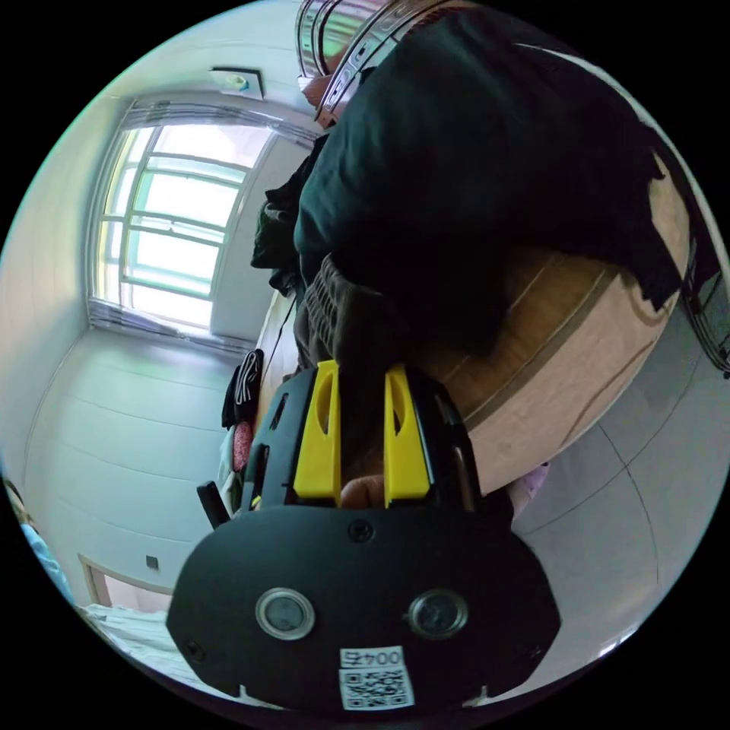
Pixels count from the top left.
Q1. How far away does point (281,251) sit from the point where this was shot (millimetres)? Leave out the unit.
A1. 404

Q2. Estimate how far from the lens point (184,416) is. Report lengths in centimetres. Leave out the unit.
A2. 169.6

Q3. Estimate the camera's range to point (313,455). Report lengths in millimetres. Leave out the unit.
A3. 69

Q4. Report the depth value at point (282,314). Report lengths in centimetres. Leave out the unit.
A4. 94.2

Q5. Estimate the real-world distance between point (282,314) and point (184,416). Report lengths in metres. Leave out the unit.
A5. 1.807

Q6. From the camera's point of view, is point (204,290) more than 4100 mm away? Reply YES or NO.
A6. NO

